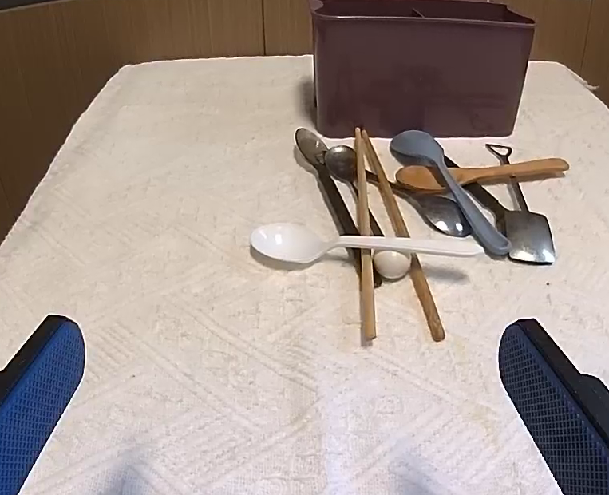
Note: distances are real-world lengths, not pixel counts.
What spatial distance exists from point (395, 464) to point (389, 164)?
236 mm

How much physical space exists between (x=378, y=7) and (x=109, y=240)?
295 millimetres

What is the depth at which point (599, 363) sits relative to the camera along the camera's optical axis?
0.715ft

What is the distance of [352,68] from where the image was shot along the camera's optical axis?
0.353 meters

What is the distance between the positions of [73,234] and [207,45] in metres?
0.347

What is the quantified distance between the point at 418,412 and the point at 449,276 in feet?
0.301

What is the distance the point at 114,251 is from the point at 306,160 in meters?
0.158

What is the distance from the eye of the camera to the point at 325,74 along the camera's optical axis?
36.2cm

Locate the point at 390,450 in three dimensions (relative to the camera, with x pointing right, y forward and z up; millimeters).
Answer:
(36, 195, -87)

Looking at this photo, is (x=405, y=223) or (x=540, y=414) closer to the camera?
(x=540, y=414)

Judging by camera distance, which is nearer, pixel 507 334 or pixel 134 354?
pixel 507 334

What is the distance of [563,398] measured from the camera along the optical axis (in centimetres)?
8.2

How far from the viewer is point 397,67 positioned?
1.159ft

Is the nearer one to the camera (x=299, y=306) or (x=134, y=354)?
(x=134, y=354)

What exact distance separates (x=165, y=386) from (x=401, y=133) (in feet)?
0.850

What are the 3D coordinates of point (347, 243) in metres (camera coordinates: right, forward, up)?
(0.024, 0.278, 0.002)

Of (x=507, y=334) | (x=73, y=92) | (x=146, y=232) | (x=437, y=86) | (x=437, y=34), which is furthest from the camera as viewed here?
(x=73, y=92)

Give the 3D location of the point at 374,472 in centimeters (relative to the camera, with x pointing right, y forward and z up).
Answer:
(2.9, 18.7, -9.4)

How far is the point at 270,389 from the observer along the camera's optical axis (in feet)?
0.721

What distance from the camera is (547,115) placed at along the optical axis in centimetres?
43.1

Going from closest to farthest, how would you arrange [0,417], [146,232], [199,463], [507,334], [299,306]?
[0,417]
[507,334]
[199,463]
[299,306]
[146,232]

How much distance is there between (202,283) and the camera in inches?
10.66

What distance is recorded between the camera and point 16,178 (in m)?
0.667
